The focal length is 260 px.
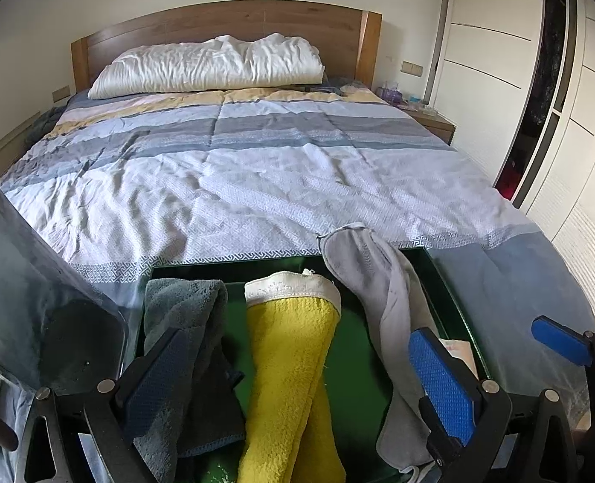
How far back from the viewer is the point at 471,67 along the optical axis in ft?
3.54

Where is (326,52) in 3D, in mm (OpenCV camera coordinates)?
(158, -1048, 1203)

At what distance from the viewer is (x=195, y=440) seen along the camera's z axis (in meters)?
0.12

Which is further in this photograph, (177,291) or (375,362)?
(375,362)

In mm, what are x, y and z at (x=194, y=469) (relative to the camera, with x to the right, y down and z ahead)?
(-75, 162, 130)

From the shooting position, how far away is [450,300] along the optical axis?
0.755 feet

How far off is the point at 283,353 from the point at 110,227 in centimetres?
30.3

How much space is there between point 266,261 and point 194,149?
373mm

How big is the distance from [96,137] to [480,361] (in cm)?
102.5

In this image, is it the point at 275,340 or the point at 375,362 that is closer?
the point at 275,340

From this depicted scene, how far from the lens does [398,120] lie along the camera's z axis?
0.77m

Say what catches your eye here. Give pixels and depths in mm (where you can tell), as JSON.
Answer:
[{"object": "tissue pack", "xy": [460, 349], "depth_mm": 176}, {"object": "light grey cloth", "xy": [383, 308], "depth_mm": 226}, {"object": "white pillow", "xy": [208, 66], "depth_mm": 837}, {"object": "clear dark plastic lid", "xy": [17, 308]}, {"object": "rolled yellow towel", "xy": [290, 377], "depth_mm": 155}, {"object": "green tray", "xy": [358, 372], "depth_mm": 206}]

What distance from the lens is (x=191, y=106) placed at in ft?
2.65

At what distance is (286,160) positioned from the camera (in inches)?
18.31

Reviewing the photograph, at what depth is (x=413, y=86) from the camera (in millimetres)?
1474

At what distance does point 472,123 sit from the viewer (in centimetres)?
119.0

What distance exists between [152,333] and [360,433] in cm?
17.7

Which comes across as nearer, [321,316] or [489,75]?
[321,316]
